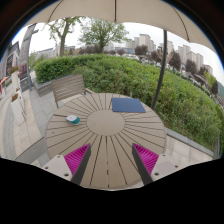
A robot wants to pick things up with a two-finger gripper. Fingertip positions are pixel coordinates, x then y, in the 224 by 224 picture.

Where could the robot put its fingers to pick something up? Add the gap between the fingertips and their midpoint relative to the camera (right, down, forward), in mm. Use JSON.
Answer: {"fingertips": [[67, 123], [81, 119]], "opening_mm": 90, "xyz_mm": [-224, 59, 488]}

